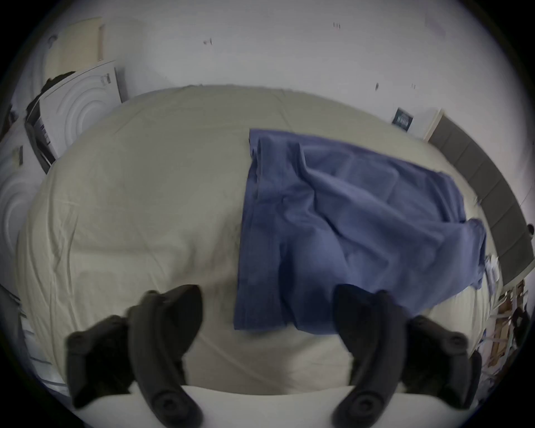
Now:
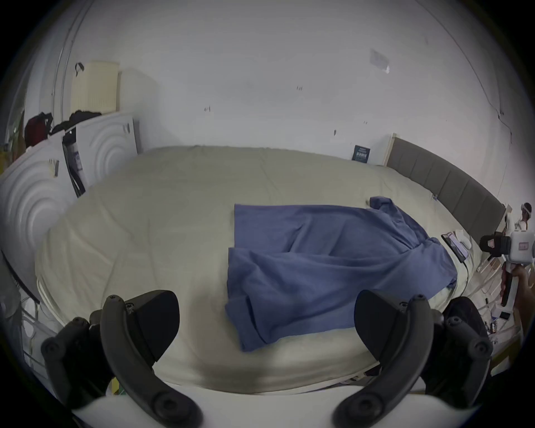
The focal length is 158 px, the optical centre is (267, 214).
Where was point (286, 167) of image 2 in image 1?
[317, 117]
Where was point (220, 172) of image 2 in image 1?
[204, 118]
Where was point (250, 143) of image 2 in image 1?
[263, 83]
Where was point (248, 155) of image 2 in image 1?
[258, 94]
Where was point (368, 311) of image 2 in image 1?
on the gripper
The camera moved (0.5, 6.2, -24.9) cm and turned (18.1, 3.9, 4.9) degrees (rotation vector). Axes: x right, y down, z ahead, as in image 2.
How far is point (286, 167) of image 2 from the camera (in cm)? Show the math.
Match in image 1: (317, 117)
Lens distortion: too large to triangulate
Depth: about 69.3 cm
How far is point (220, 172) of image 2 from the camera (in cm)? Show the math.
Match in image 1: (204, 118)
Lens distortion: too large to triangulate
Depth: about 58.0 cm
